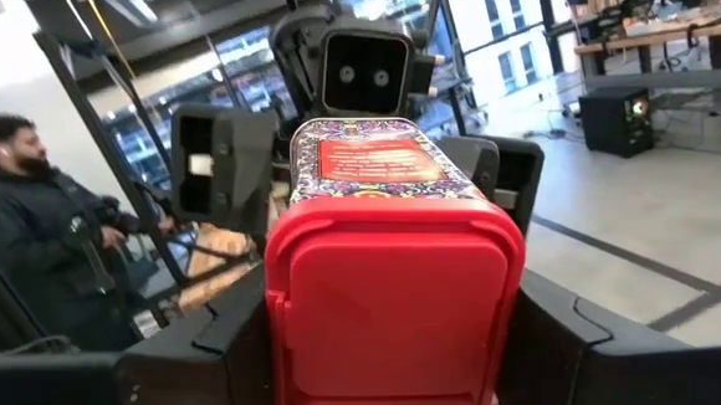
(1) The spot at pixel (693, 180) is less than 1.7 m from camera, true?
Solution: no
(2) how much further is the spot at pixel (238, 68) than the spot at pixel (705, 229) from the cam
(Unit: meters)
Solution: 2.03 m
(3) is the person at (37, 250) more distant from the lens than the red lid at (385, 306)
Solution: yes
